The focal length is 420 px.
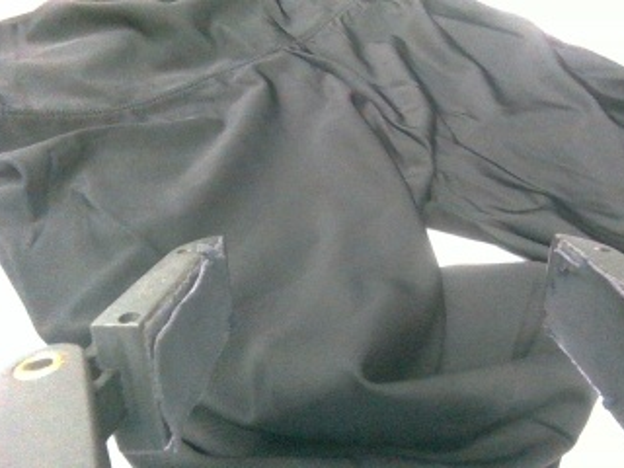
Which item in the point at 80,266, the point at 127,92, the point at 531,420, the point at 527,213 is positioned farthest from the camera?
the point at 127,92

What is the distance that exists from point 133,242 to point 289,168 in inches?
3.15

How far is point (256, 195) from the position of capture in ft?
0.670

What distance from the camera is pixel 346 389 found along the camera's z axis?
0.473 feet

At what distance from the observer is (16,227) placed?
7.39 inches

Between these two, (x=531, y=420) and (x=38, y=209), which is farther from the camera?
(x=38, y=209)

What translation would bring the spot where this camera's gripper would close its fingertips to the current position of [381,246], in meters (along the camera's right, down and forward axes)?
(0.013, -0.002, 0.078)

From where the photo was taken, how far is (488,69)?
0.922 ft

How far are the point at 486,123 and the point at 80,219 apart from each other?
22.1 centimetres

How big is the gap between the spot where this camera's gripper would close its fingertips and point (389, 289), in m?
0.069

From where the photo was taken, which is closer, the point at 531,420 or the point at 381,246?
the point at 531,420

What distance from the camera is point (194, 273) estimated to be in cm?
8.2

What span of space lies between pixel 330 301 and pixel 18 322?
0.116 meters

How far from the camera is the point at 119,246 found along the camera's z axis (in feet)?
0.605

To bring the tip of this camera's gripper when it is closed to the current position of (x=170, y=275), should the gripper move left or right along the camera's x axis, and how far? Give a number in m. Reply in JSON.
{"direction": "left", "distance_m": 0.044}

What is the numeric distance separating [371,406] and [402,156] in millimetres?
134

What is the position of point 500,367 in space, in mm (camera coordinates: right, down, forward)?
(71, 51, 154)

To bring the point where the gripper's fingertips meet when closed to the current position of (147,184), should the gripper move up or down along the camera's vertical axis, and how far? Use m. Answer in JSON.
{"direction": "up", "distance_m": 0.031}

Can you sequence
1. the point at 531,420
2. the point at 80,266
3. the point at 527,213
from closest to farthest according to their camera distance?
the point at 531,420, the point at 80,266, the point at 527,213

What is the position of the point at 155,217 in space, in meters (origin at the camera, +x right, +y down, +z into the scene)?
(-0.069, -0.007, 0.194)

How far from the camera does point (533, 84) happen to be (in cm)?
27.4

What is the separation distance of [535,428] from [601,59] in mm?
287

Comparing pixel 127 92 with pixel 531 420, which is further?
pixel 127 92

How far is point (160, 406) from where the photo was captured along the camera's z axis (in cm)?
6.8

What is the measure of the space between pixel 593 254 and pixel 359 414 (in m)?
0.095

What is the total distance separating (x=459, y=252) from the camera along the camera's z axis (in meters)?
0.191

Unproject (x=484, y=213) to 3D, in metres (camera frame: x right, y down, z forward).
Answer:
(0.087, -0.010, 0.206)
